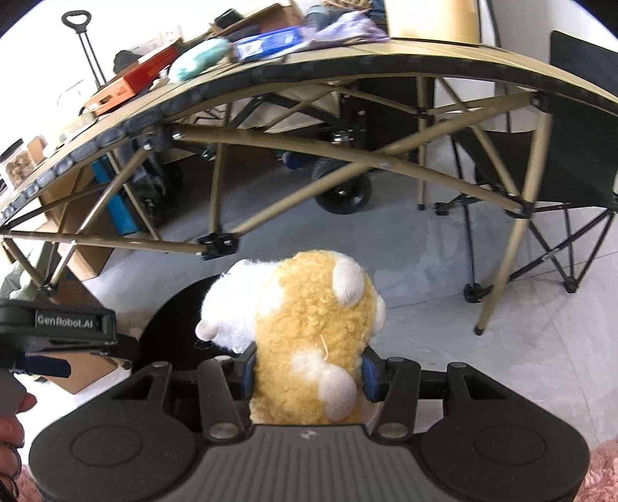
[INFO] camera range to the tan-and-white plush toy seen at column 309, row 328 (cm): 10.9
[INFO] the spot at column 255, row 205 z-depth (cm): 94.6
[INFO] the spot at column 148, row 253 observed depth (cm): 89.4
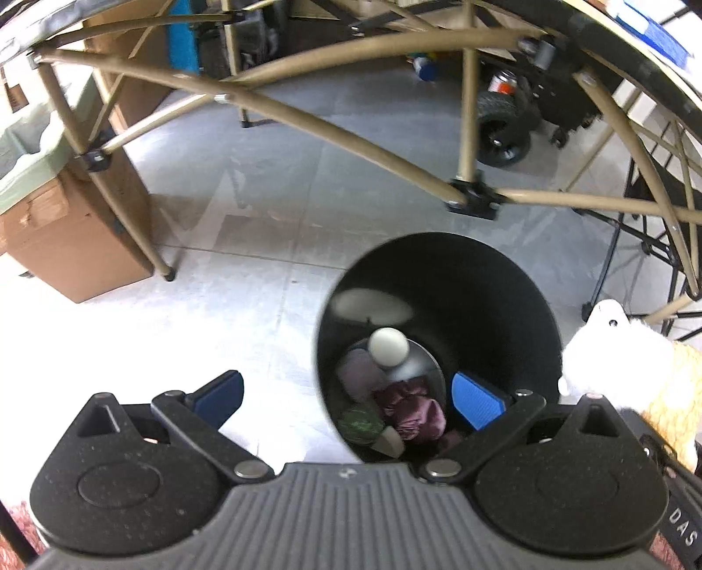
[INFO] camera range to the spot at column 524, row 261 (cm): 60.5
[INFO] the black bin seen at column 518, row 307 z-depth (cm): 29.0
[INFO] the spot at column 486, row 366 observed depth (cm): 36.6
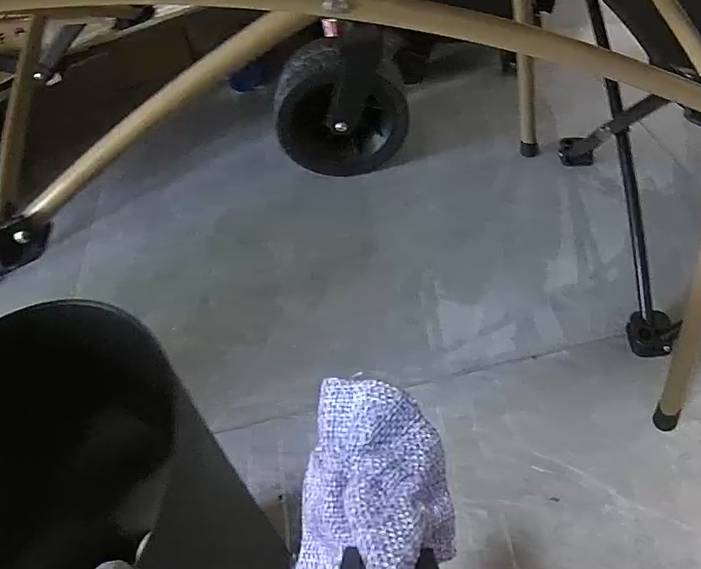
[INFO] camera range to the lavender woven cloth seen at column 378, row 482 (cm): 14.3
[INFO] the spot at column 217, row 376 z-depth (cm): 61.7
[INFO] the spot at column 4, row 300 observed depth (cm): 80.8
